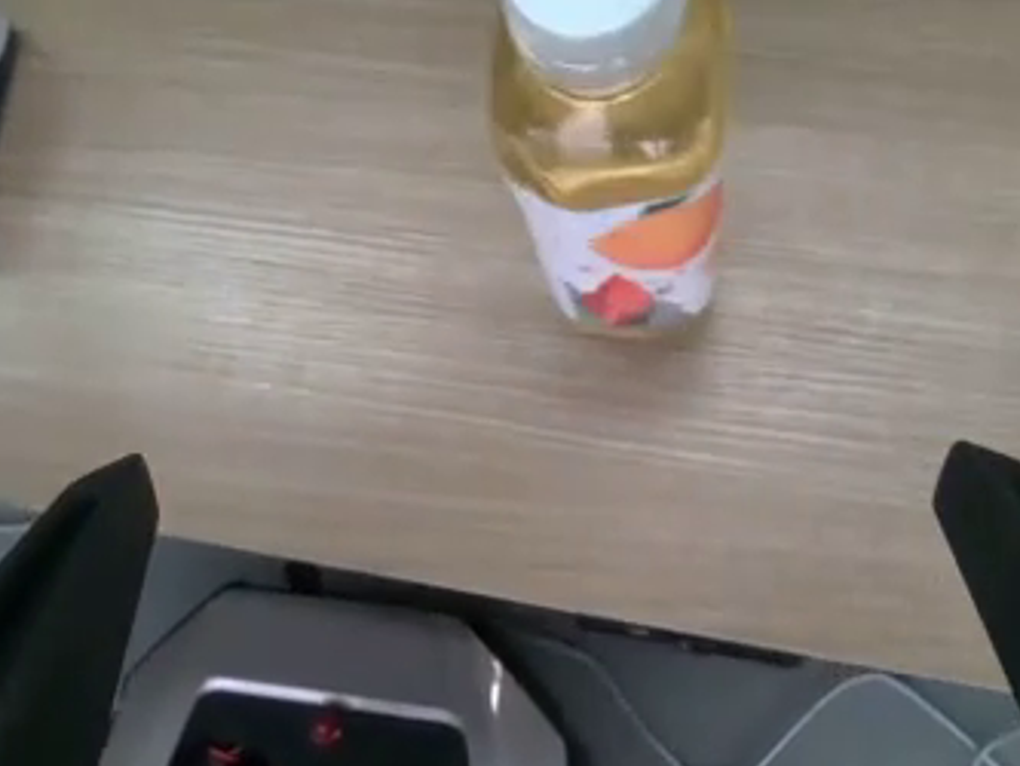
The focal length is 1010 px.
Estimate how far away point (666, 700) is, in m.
1.105
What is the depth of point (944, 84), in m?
0.371
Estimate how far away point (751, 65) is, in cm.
38.7
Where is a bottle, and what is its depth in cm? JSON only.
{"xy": [611, 53], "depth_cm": 21.0}
